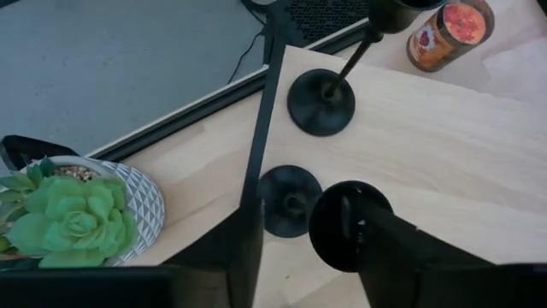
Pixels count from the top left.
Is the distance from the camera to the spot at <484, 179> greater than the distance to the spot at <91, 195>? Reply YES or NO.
YES
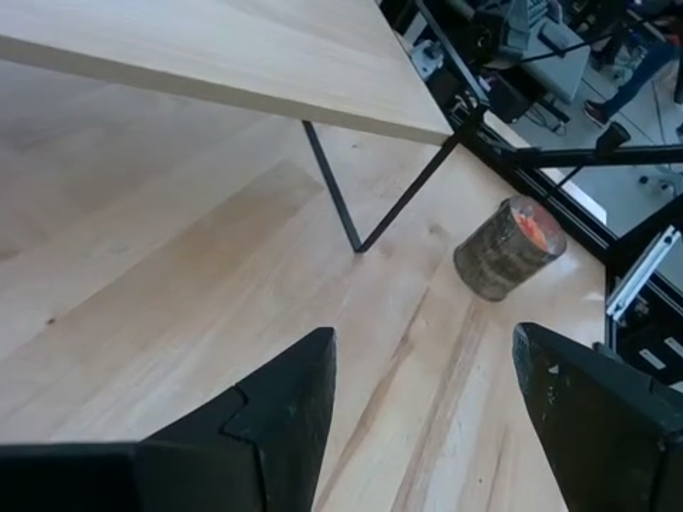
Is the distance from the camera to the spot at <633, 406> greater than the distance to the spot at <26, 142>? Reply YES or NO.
NO
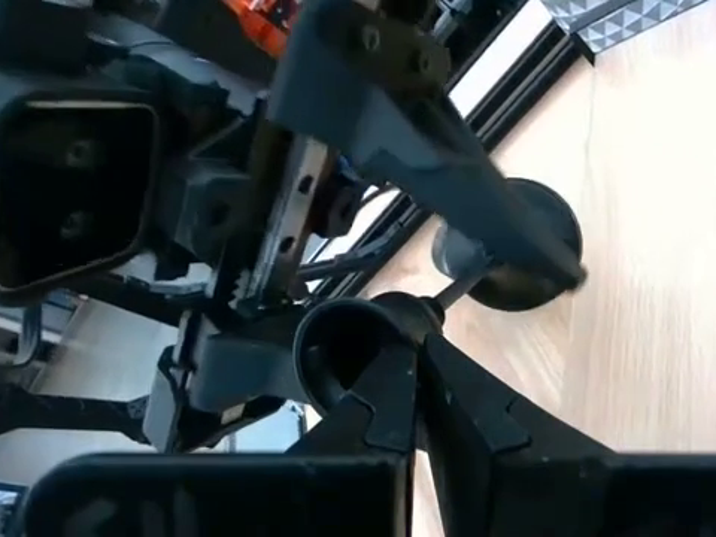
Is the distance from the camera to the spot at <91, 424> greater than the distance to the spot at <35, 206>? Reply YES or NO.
YES
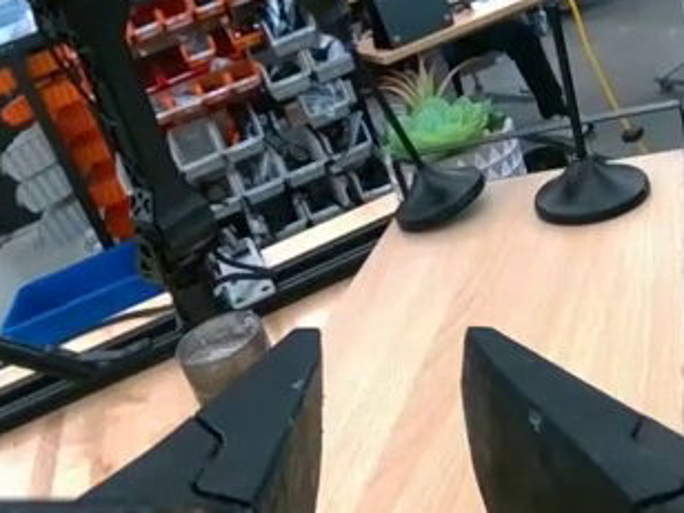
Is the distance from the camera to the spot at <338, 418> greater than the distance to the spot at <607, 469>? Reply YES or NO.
YES
